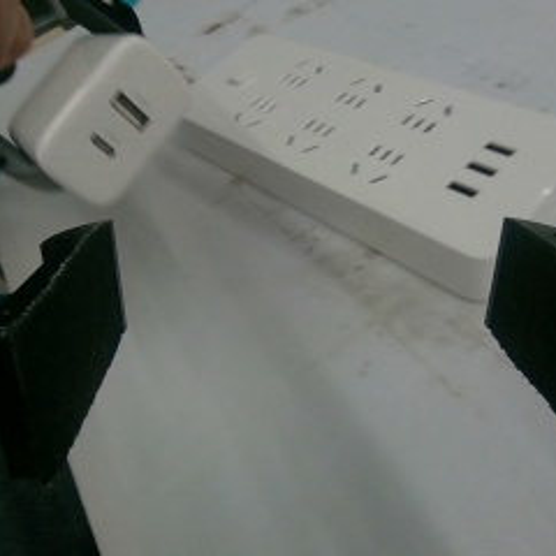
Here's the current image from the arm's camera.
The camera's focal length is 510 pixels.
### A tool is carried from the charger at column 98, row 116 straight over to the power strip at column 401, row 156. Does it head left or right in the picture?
Right.

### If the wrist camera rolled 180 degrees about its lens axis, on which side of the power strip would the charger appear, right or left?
Right.

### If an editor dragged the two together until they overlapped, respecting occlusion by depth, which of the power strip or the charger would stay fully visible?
The charger.

